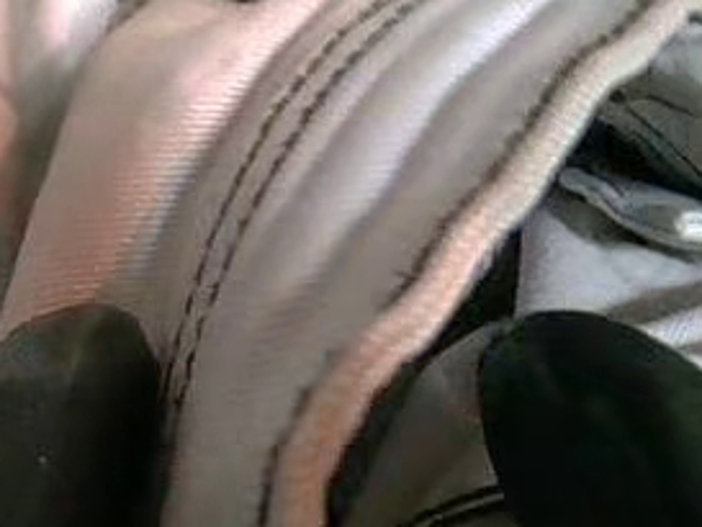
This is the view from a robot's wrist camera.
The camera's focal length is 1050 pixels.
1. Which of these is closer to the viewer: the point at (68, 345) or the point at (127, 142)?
the point at (68, 345)
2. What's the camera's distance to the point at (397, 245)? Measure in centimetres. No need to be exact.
9 cm or so.
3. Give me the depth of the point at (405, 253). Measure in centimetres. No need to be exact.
Approximately 9 cm.
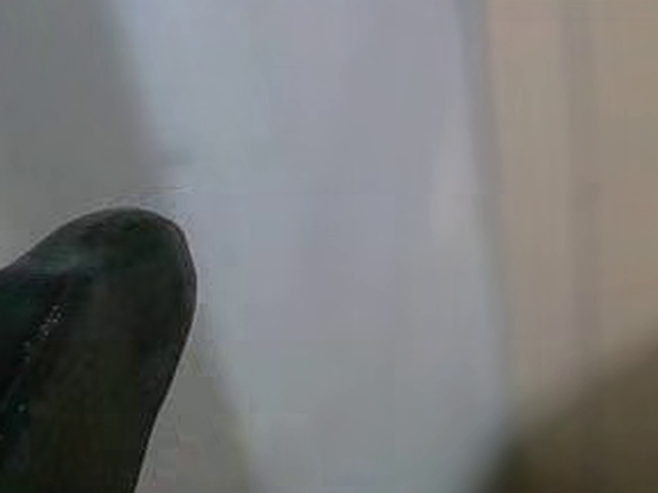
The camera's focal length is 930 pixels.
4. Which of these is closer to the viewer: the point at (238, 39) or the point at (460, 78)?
the point at (238, 39)
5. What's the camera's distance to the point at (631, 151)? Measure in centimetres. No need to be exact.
50 cm or so.
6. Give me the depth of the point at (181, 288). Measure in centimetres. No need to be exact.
Approximately 10 cm.
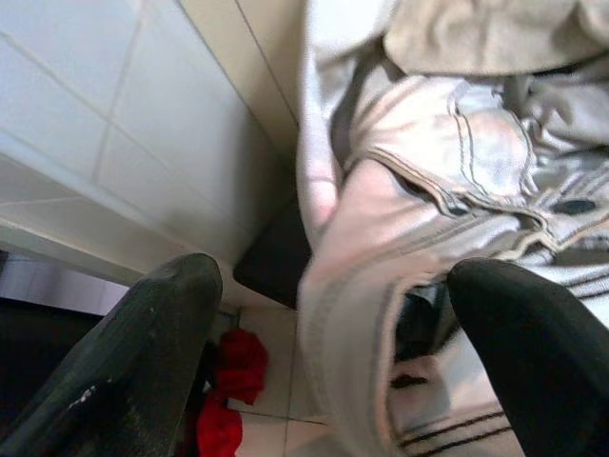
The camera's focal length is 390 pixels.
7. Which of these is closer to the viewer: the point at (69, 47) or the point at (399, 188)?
the point at (399, 188)
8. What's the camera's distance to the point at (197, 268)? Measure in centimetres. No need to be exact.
9 cm or so.
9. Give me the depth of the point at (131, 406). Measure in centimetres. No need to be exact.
Approximately 6 cm.
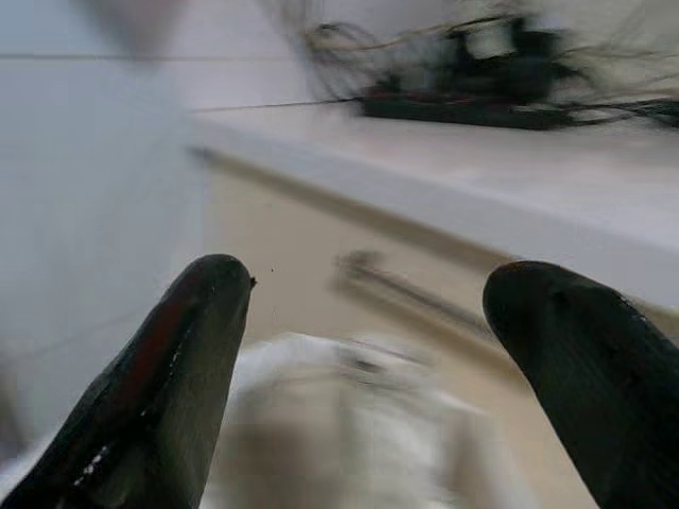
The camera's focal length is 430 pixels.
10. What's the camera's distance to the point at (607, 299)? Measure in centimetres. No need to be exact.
7 cm or so.
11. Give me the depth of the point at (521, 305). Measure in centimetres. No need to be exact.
Approximately 9 cm.
